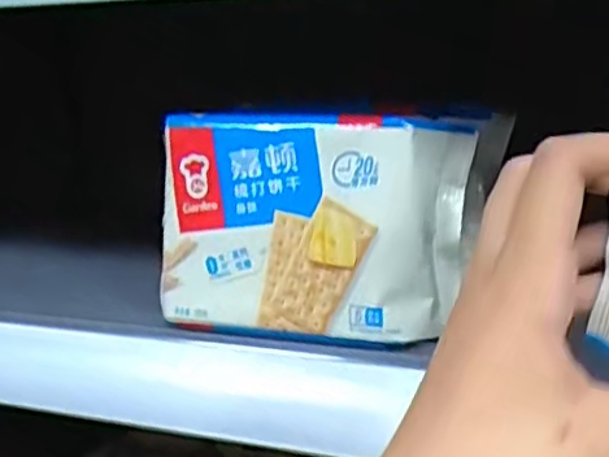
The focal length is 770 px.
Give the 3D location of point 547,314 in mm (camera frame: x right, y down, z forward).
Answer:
(68, 24, 213)

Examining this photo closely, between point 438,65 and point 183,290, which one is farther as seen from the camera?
point 438,65

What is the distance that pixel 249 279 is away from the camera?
0.376m

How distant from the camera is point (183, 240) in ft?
1.260

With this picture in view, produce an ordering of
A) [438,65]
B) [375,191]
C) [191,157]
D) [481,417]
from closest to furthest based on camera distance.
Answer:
1. [481,417]
2. [375,191]
3. [191,157]
4. [438,65]

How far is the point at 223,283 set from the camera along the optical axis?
382 mm

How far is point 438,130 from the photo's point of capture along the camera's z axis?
1.139 feet

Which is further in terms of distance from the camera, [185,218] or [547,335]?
[185,218]

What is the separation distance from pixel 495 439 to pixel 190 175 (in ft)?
0.724

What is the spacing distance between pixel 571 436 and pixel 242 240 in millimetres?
204

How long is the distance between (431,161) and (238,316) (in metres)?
0.120

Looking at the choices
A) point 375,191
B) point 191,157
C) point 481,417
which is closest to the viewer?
point 481,417

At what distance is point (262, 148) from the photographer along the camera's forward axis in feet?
1.189

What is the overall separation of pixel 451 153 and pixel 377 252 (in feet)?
0.188

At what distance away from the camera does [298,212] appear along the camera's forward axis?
36.1cm

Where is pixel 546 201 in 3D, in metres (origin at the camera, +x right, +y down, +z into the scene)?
(0.069, -0.008, 0.219)

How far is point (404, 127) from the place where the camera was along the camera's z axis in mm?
341

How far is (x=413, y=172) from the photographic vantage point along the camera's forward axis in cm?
34.0

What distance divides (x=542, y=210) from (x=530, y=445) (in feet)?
0.213

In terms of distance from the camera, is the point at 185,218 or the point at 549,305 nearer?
the point at 549,305

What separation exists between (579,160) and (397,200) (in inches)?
4.95

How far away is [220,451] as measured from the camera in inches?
23.42

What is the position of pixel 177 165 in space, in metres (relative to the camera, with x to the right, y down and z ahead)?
(-0.062, -0.031, 0.380)
